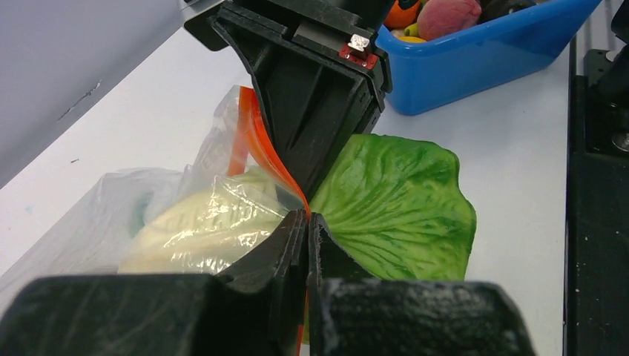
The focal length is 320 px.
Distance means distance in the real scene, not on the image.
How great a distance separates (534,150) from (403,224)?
317 mm

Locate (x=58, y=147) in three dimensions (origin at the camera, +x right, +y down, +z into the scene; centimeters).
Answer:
(-40.5, -5.3, 49.6)

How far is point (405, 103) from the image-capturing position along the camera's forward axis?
415 millimetres

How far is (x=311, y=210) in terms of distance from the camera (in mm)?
170

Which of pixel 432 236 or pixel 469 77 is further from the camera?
pixel 469 77

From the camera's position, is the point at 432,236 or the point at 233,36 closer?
the point at 432,236

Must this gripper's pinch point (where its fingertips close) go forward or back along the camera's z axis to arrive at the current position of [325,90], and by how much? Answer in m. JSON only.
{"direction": "forward", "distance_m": 0.025}

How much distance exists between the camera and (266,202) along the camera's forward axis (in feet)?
0.522

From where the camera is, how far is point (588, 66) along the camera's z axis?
43.7cm

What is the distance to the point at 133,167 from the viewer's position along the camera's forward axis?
1.479 feet

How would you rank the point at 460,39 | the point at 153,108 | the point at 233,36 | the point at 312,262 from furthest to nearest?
1. the point at 153,108
2. the point at 460,39
3. the point at 233,36
4. the point at 312,262

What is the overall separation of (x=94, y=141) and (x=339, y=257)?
0.544 m

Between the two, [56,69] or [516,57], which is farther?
[56,69]

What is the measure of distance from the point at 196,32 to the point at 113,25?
1.639 feet

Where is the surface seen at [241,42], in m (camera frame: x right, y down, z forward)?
(-0.045, -0.080, 0.184)

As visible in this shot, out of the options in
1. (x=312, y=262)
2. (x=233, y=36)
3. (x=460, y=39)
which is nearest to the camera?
(x=312, y=262)

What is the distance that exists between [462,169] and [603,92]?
8.51 inches

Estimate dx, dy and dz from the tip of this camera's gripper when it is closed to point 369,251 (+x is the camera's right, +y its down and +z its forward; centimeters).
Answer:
(3.0, 1.8, 0.7)

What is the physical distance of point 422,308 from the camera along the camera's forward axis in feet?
0.105

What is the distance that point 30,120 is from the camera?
1.676ft

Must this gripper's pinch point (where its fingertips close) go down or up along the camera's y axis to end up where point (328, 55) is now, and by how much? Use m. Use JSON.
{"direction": "up", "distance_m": 0.082}

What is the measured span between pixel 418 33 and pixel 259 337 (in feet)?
1.525

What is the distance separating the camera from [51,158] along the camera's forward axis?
484 millimetres

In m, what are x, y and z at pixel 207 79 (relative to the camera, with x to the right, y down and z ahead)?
(-0.191, -0.175, 0.550)

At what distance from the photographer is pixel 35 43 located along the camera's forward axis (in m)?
0.491

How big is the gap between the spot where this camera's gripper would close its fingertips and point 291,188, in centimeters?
2.2

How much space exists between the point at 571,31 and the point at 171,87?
59.0 centimetres
